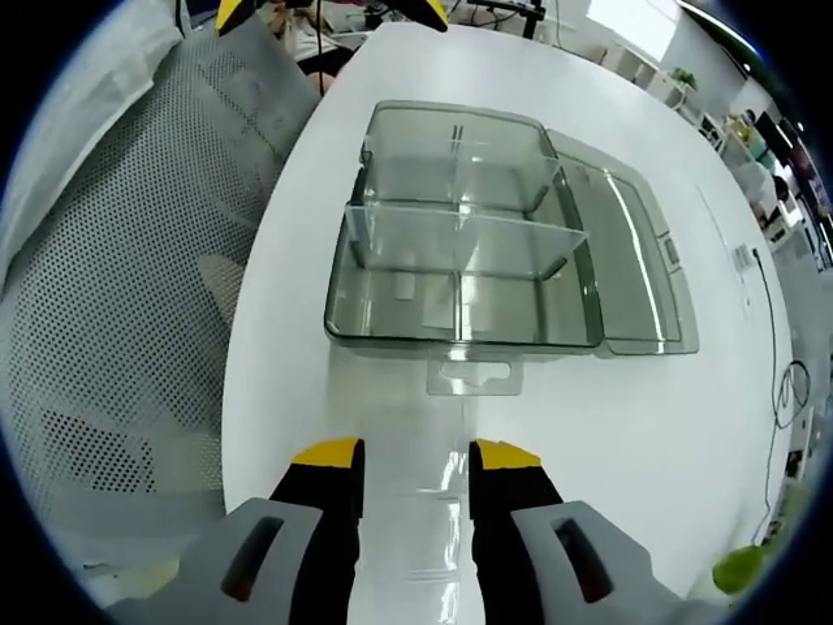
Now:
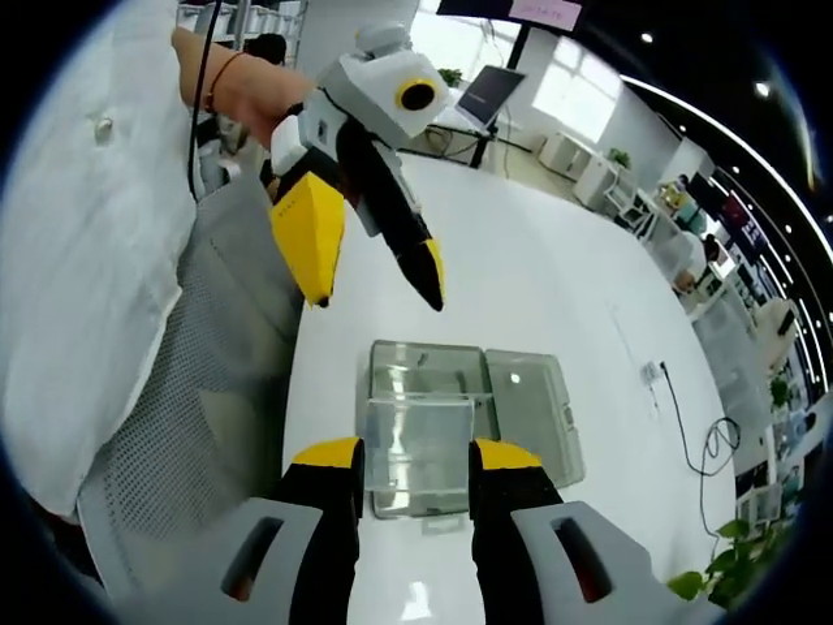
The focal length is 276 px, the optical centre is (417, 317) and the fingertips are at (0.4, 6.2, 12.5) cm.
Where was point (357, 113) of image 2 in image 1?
out of view
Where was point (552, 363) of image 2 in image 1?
[640, 184]
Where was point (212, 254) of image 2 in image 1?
[198, 77]
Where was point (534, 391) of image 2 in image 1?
[619, 202]
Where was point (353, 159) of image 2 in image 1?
out of view
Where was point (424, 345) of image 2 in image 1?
[456, 109]
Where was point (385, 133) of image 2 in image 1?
out of view
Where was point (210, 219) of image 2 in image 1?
[196, 45]
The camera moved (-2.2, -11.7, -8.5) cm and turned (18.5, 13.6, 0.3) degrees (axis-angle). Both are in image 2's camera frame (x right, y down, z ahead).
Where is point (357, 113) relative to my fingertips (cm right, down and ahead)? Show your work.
Same point in image 1: out of view, so can't triangulate
Depth ≈ 13.7 cm
Right of the camera ≈ -3.8 cm
Down from the camera ≈ -13.0 cm
From the fingertips = (right, down, depth) - fingertips = (-3.8, -13.0, 13.7) - (0.4, 6.2, 12.5) = (-4.2, -19.2, 1.2) cm
Between the fingers? no
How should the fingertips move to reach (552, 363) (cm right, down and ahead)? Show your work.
Same point in image 1: (640, 184)
Lens distortion: too large to triangulate
Depth ≈ 31.9 cm
Right of the camera ≈ 17.2 cm
Down from the camera ≈ 5.9 cm
From the fingertips = (right, down, depth) - fingertips = (17.2, 5.9, 31.9) - (0.4, 6.2, 12.5) = (16.8, -0.3, 19.4) cm
Between the fingers? no
